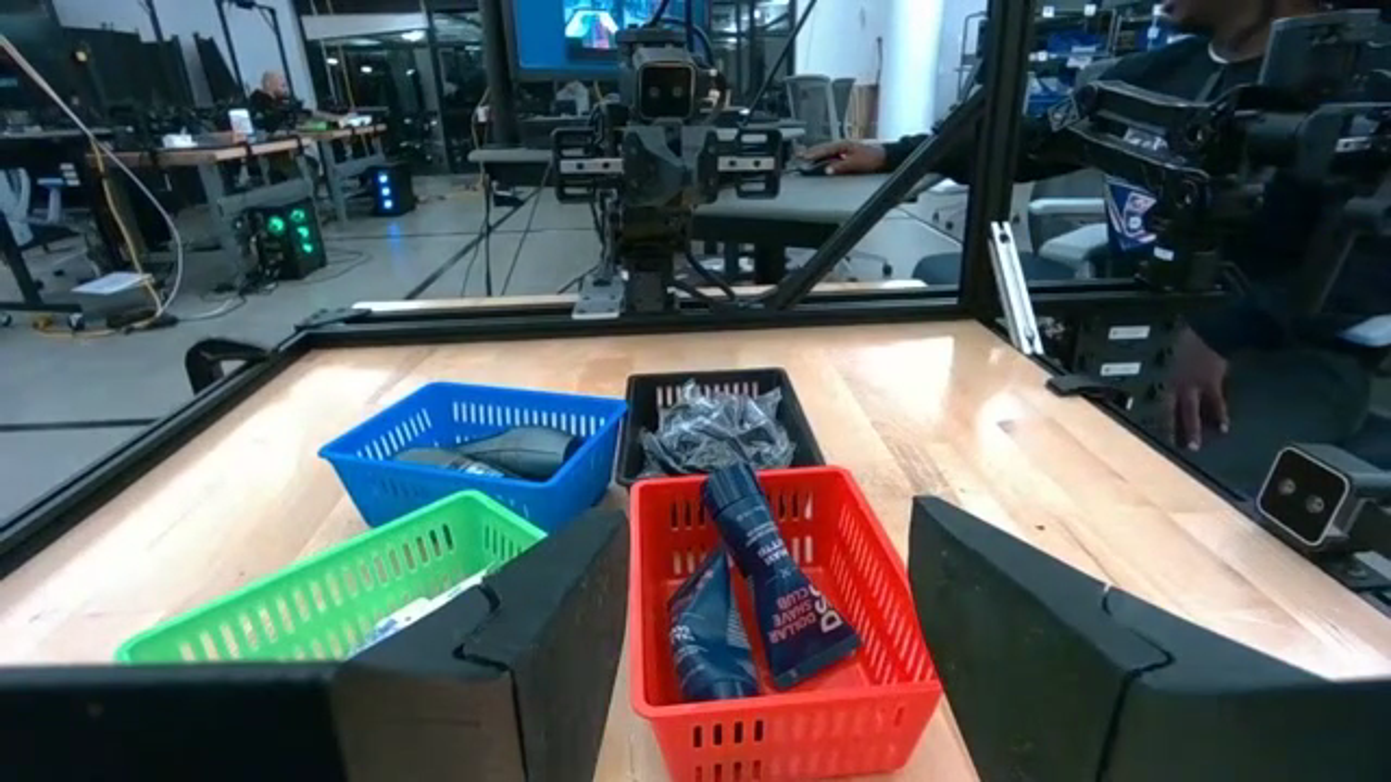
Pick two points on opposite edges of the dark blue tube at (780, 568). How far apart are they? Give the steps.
Real size ≈ 10.1 cm
Opposite edges: (741, 466), (819, 669)
Size in the image = √((819 − 741)² + (669 − 466)²) = 217 px
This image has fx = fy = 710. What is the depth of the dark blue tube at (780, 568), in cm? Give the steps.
Depth = focal length × real size / size in the image = 710 × 10.1 / 217 = 33.0 cm
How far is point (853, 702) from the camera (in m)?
0.241
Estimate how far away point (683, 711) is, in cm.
23.4
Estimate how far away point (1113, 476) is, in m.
0.463
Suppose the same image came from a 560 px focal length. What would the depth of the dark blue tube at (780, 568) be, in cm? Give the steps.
Depth = focal length × real size / size in the image = 560 × 10.1 / 217 = 26.1 cm
